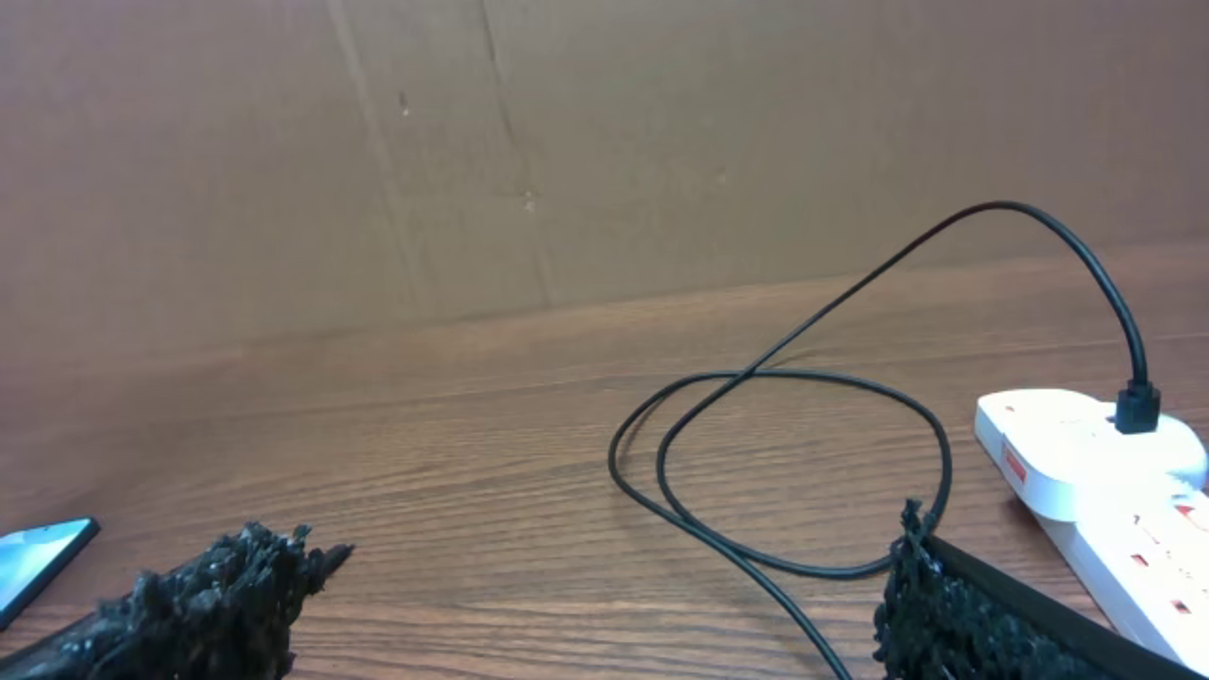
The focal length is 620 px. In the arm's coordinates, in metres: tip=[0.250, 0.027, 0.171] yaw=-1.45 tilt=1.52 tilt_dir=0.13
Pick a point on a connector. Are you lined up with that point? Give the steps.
Connector: at (1140, 399)
Spot straight below the gripper: below the picture
Error right in the picture ≈ 0.215 m
Error up in the picture ≈ 0.152 m
Picture right, in the arm's axes = (cos(yaw), sin(yaw)) = (cos(-1.45), sin(-1.45)) = (0.121, -0.993)
Picture up, in the arm's axes = (-sin(yaw), cos(yaw)) = (0.993, 0.121)
Move = error right · picture right + error up · picture up = 0.215 · (0.121, -0.993) + 0.152 · (0.993, 0.121) = (0.177, -0.195) m
Target = tip + move = (0.250, 0.027) + (0.177, -0.195) = (0.427, -0.168) m
Length of the move = √(0.177² + (-0.195)²) = 0.263 m
Lined up (within 0.02 m)? 0.263 ≥ 0.02, so no
